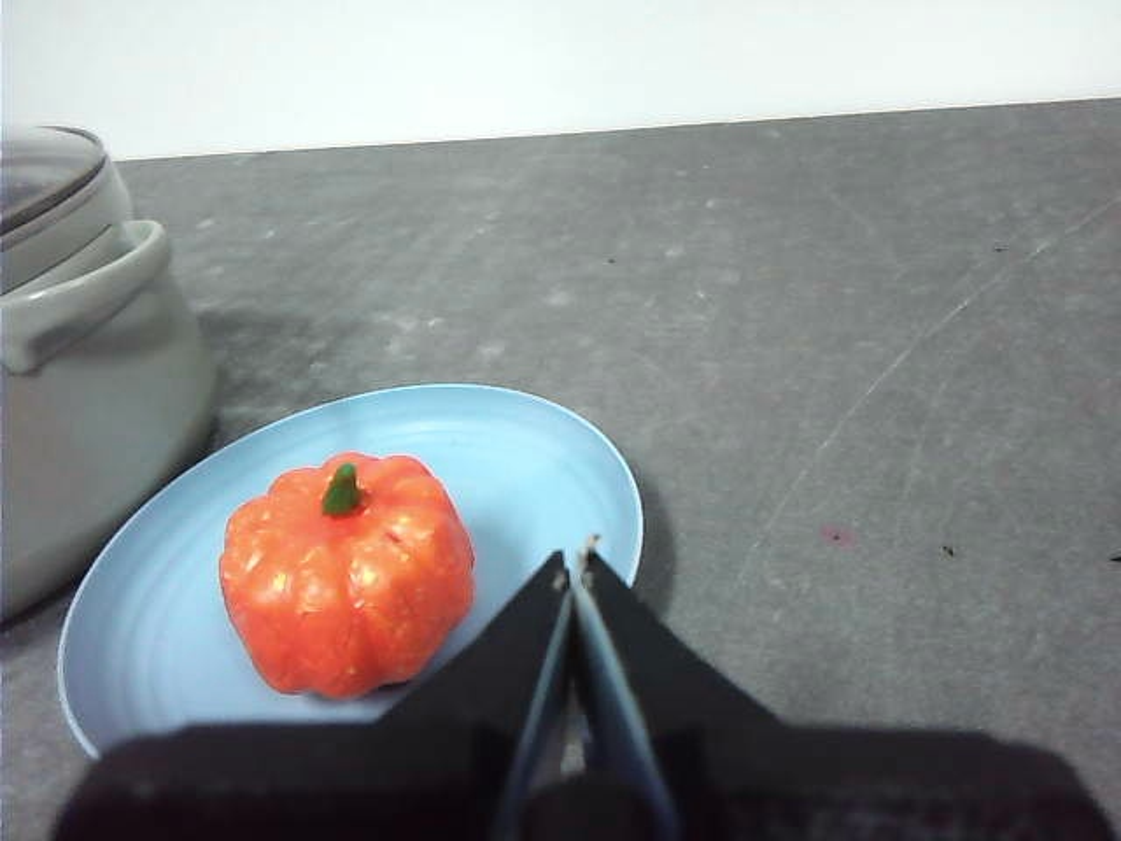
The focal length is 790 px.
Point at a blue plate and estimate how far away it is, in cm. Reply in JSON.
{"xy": [153, 661], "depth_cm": 27.1}
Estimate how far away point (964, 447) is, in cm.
31.8
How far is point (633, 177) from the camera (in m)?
0.62
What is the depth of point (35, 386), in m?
0.27
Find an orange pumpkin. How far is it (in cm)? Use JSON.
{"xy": [344, 568], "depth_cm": 22.8}
